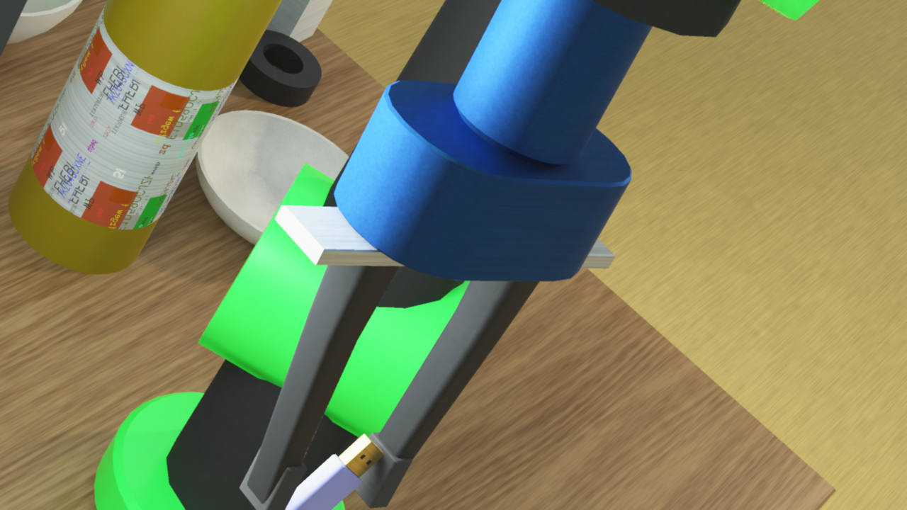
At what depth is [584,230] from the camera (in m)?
0.708

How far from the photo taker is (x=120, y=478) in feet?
3.987

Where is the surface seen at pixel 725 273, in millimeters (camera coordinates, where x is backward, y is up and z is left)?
(-2952, -24, -358)

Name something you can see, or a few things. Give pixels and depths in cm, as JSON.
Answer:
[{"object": "USB stick", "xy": [336, 477], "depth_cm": 75.6}]

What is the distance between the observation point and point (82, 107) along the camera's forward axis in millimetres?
1309

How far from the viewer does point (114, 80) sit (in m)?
1.289

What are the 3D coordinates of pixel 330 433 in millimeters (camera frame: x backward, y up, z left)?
(-1175, -93, 64)

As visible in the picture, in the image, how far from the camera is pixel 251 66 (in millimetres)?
1588

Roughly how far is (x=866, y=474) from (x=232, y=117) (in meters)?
1.477

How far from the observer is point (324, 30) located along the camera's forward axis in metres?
2.903

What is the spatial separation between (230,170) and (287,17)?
0.577ft

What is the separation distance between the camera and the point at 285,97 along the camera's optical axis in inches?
62.80

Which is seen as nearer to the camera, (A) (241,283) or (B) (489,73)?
(B) (489,73)

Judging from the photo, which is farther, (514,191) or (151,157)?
(151,157)

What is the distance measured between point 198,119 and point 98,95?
5.9 centimetres

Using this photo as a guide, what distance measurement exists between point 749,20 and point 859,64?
0.695ft

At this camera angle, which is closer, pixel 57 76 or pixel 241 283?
pixel 241 283

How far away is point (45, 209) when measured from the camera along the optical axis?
134.9cm
